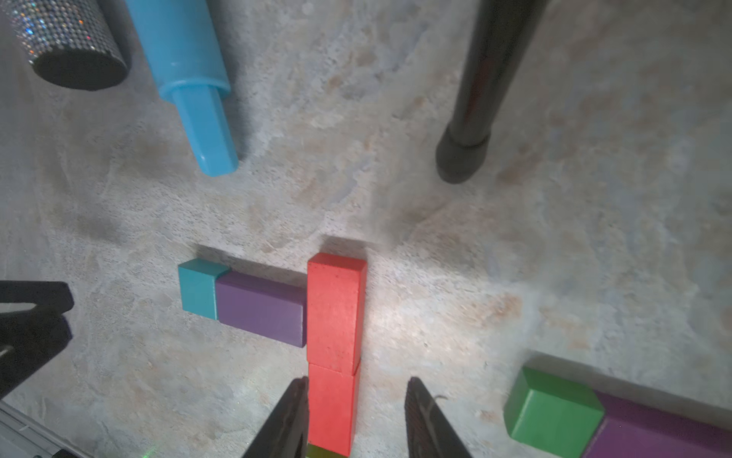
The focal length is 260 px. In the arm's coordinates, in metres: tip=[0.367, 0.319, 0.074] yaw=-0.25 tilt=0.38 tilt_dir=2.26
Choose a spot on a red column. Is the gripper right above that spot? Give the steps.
Red column: at (334, 313)
Where the gripper would land: (388, 309)
Error right in the picture ≈ -0.026 m
Error up in the picture ≈ 0.002 m
Picture right, in the arm's axes = (cos(yaw), sin(yaw)) = (cos(-0.25), sin(-0.25)) = (0.969, -0.247)
Picture up, in the arm's axes = (-sin(yaw), cos(yaw)) = (0.247, 0.969)
Move = error right · picture right + error up · picture up = -0.026 · (0.969, -0.247) + 0.002 · (0.247, 0.969) = (-0.025, 0.008) m
New position = tip + move = (0.367, 0.319) + (-0.025, 0.008) = (0.342, 0.327) m
Length of the move = √((-0.025)² + 0.008²) = 0.026 m
Lined up (within 0.02 m)? 0.026 ≥ 0.02, so no
